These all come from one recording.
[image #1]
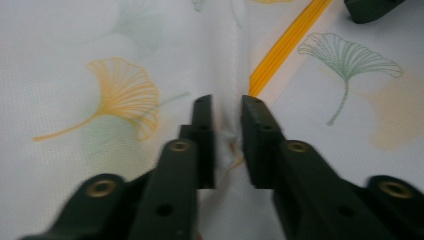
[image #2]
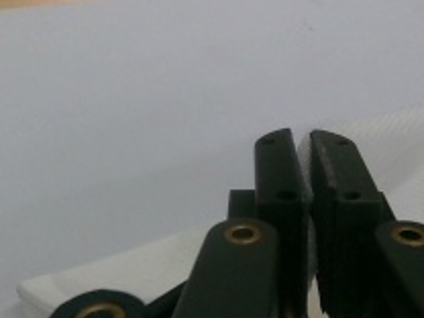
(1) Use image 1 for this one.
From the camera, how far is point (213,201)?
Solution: around 9.7 centimetres
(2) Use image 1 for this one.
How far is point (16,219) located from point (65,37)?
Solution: around 10.1 centimetres
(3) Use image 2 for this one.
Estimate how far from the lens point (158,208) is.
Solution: around 18.4 centimetres
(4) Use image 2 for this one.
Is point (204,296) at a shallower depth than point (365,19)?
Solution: yes
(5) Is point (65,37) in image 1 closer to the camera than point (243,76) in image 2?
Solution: yes
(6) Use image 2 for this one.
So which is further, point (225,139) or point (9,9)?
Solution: point (9,9)
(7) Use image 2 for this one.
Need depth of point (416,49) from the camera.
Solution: around 26.7 centimetres
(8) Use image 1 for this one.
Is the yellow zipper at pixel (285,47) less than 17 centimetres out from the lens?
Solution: yes
